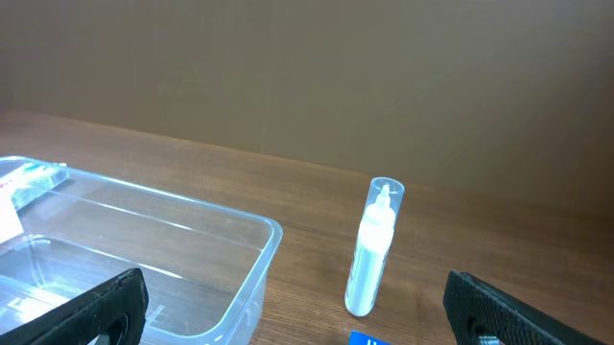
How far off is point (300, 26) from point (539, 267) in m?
0.51

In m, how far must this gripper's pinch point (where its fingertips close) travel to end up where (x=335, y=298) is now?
0.25

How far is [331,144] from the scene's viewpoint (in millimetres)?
606

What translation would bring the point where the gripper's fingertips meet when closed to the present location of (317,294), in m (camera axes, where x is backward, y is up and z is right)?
(-0.235, -0.096, 0.014)

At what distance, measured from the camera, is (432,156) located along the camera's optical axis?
0.57 meters

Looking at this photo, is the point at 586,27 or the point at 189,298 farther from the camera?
the point at 586,27

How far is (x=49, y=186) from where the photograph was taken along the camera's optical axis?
17.30 inches

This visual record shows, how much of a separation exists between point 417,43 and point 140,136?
1.890 feet

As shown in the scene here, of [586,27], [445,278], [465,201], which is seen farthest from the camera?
[465,201]

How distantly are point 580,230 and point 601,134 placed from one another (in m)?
0.16

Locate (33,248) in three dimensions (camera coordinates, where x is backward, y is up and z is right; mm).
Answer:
(-342, -86, -301)

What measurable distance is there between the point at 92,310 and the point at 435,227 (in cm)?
47.4

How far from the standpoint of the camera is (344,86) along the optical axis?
0.55 metres

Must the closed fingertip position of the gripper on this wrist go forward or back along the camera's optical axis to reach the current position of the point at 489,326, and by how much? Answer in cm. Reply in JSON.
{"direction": "back", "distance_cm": 1.9}

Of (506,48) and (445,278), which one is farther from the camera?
(506,48)

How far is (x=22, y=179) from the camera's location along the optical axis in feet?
1.35

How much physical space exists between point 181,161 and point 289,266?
33.0 cm

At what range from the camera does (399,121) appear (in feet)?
1.82

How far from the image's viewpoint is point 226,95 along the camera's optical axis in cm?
61.3

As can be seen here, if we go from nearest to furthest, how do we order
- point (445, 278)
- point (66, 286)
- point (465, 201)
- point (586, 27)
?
1. point (66, 286)
2. point (445, 278)
3. point (586, 27)
4. point (465, 201)

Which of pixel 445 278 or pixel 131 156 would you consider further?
pixel 131 156

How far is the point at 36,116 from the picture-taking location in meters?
0.71

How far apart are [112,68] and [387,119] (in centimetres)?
57.1

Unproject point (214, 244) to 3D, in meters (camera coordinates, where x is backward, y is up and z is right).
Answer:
(-0.379, -0.090, -0.109)

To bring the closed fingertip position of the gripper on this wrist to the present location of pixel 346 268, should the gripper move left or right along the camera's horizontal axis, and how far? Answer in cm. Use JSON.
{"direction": "right", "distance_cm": 5.1}

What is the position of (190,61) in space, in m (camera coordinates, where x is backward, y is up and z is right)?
(-0.600, 0.213, -0.220)

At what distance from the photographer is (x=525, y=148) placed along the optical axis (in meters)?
0.53
